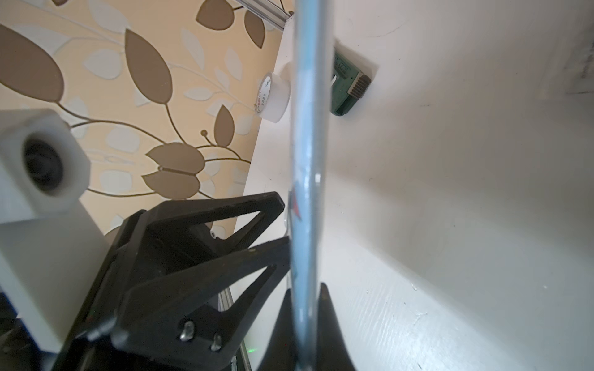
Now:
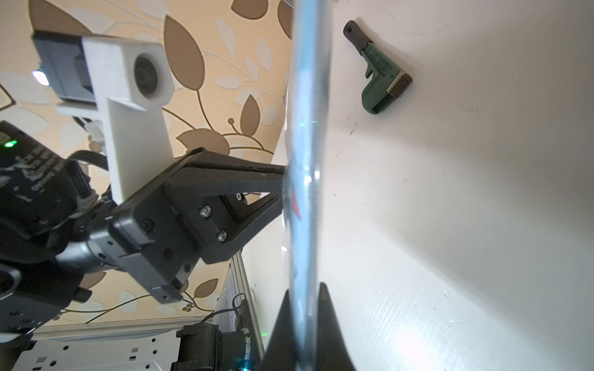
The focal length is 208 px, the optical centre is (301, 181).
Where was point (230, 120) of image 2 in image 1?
[203, 132]
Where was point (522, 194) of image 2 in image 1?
[471, 183]
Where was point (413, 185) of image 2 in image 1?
[378, 183]
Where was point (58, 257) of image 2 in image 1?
moved
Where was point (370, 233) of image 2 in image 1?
[343, 234]
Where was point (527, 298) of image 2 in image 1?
[483, 283]
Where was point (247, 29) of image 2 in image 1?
[215, 40]
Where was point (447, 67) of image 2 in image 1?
[400, 67]
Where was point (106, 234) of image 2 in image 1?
moved
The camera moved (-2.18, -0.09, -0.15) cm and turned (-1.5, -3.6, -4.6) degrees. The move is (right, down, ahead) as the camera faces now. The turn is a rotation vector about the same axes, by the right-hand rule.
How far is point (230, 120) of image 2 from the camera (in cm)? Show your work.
In image 1: (203, 132)
Lens distortion: small
Without the rotation = (203, 132) rotated by (1.5, 3.6, 4.6) degrees = (222, 121)
Parallax in x = 222 - 230 = -8 px, too small to triangulate
Depth ≈ 60.8 cm
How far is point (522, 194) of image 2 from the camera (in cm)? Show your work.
In image 1: (471, 183)
Lens distortion: small
Without the rotation = (471, 183) rotated by (1.5, 3.6, 4.6) degrees = (493, 192)
Parallax in x = 493 - 522 = -29 px
Pixels from centre = 493 - 301 = 192 px
Depth = (focal length · move right - pixels from centre · move ahead) / parallax = (208 · (-2.18) - 192 · (-0.15)) / (-29) = (-453.44 - (-28.8)) / (-29) = -424.64 / (-29) = 14.6 cm
